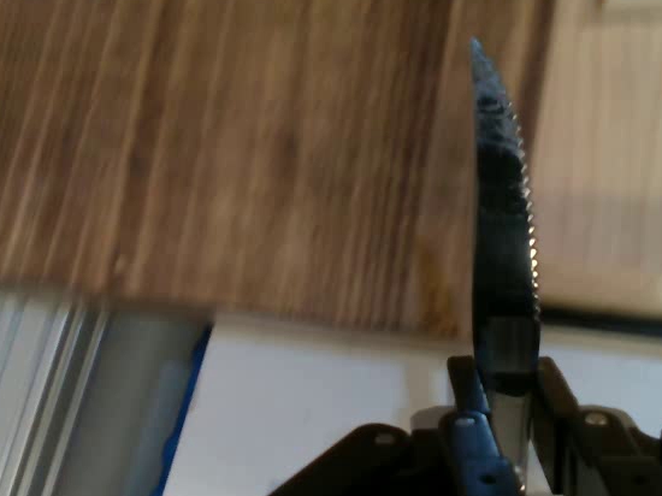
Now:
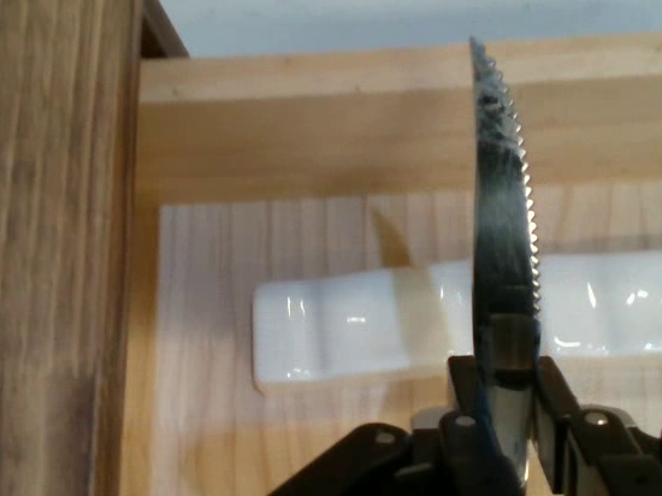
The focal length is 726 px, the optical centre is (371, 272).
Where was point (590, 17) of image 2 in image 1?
out of view
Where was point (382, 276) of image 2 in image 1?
out of view
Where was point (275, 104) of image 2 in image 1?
out of view
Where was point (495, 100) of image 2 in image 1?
moved
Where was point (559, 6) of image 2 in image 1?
out of view
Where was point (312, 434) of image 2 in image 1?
[628, 36]
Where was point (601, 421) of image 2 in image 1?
on the gripper
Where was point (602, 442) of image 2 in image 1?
on the gripper
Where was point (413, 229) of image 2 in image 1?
out of view
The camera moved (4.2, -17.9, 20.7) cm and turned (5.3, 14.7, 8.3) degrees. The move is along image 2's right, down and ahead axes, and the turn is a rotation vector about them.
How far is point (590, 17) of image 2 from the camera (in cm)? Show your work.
In image 1: out of view, so can't triangulate
Depth ≈ 35.5 cm
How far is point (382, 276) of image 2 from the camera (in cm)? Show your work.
In image 1: out of view, so can't triangulate
Depth ≈ 28.1 cm
